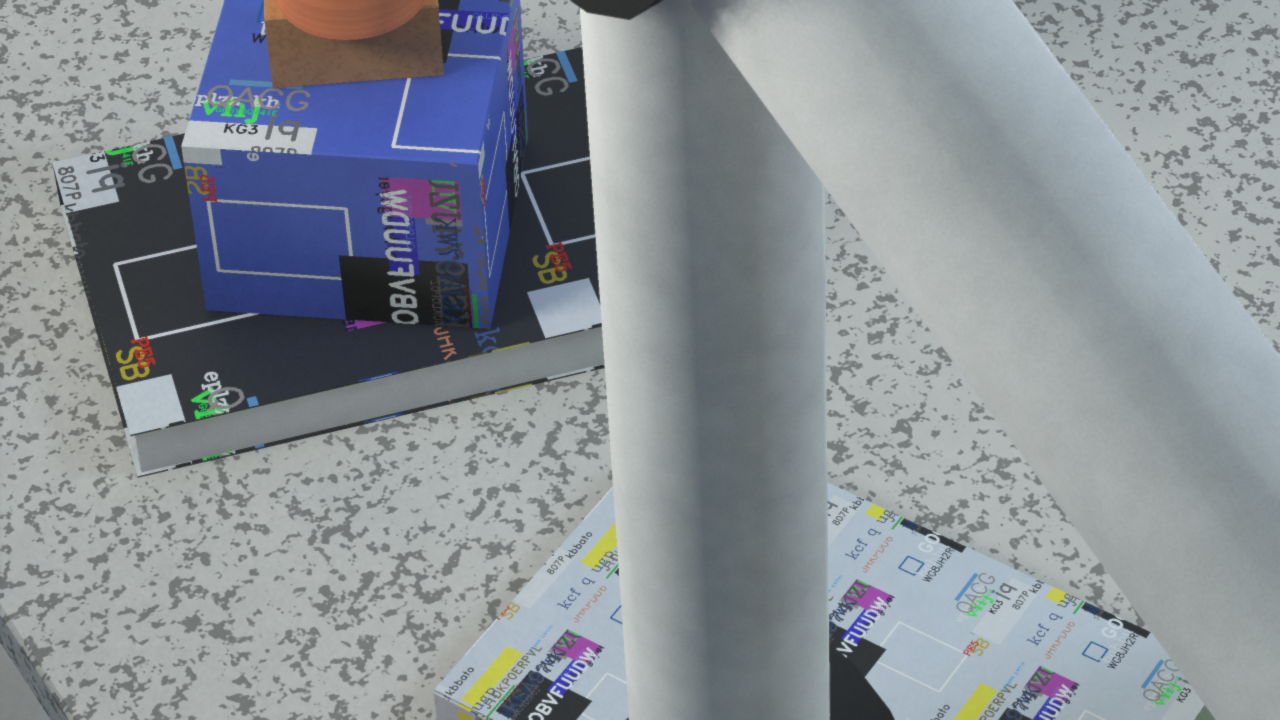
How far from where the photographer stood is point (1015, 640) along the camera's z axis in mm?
1370

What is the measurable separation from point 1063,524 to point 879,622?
4.42 inches

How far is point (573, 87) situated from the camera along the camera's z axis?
1.599m

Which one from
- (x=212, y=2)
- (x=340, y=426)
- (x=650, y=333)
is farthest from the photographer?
(x=212, y=2)

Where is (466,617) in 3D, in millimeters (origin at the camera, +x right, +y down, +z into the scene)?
(-67, 100, 1425)

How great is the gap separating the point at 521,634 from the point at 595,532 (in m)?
0.057

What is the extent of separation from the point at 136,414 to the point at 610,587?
0.215 m

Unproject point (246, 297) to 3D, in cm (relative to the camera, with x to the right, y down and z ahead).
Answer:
(-16.0, -2.5, 150.0)

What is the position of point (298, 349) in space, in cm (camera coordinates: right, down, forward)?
(-13.8, -0.4, 149.2)

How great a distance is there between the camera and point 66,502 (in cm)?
147.2

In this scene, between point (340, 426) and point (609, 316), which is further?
point (340, 426)

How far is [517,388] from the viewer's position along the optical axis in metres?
1.510

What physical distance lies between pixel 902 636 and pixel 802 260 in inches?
17.24

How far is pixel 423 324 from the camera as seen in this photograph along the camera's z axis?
1.499 m

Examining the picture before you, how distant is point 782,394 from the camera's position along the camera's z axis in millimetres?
985

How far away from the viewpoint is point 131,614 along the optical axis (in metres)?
1.430

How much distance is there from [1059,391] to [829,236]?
75.0cm

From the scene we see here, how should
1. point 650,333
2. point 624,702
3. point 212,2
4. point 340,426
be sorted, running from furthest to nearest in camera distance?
point 212,2
point 340,426
point 624,702
point 650,333

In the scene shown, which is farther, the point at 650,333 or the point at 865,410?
the point at 865,410

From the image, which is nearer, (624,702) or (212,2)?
(624,702)

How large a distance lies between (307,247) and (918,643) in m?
0.300

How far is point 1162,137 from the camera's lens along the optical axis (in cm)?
160.6

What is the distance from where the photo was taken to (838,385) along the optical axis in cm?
150.7
